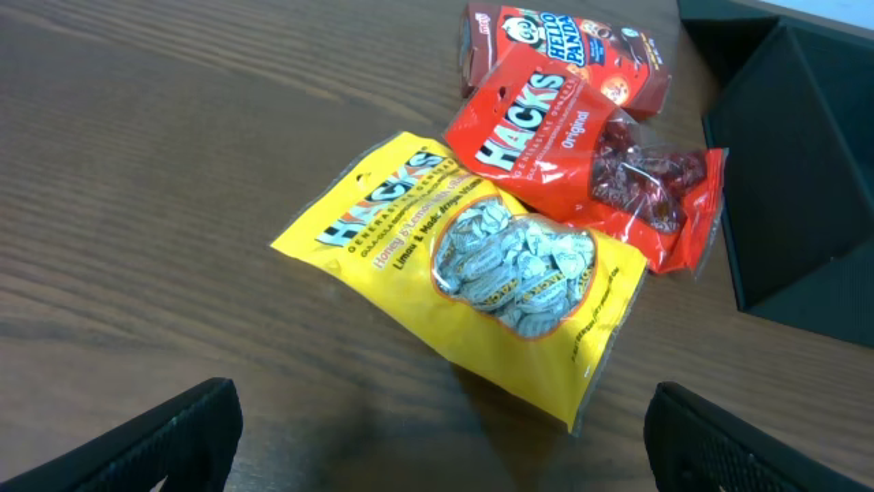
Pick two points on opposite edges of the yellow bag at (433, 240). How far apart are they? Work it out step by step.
Physical size ≈ 16.1 cm
Opposite edges: (335, 183), (609, 344)
Size in the image = √((609 - 335)² + (344 - 183)²) = 318 px
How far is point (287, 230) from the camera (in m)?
0.23
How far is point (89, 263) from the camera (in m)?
0.20
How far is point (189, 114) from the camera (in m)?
0.27
